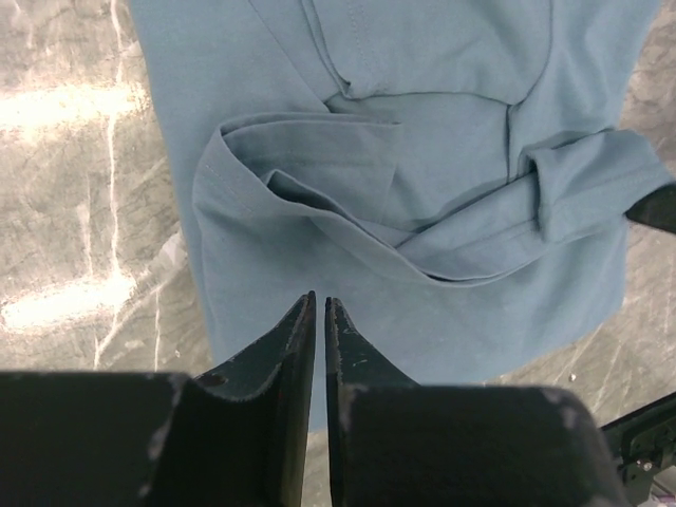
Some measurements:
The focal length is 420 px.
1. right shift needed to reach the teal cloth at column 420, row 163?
yes
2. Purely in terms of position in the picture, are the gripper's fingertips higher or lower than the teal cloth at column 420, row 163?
lower
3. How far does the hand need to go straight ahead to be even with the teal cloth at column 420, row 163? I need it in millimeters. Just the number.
122
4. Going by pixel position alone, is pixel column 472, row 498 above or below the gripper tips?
below
